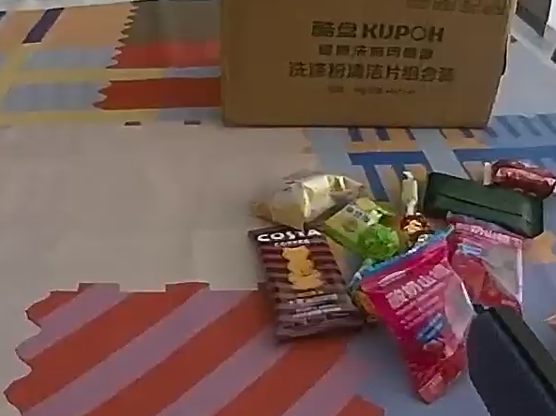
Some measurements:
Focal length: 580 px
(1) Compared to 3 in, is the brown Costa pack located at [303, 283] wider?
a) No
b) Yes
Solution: a
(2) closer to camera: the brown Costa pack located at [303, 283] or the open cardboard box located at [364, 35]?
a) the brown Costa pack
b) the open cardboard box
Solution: a
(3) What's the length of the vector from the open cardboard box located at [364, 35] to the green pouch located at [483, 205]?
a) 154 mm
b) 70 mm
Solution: a
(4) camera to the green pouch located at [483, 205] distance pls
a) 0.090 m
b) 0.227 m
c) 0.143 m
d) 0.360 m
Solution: d
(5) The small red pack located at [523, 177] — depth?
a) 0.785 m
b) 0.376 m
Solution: b
